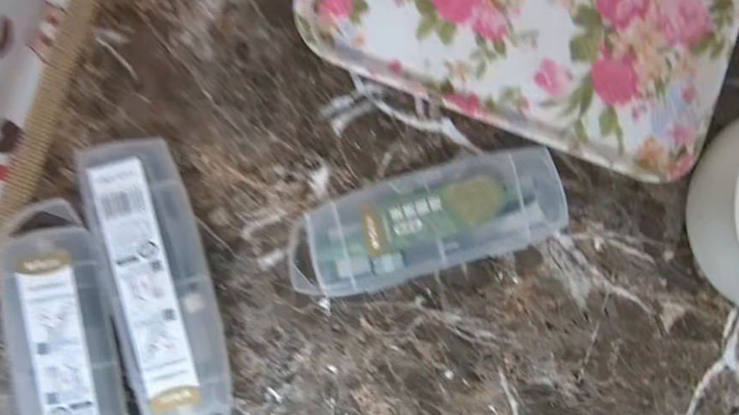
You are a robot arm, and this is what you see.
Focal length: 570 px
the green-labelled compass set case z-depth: 27.9 centimetres
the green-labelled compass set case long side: 14.2 centimetres
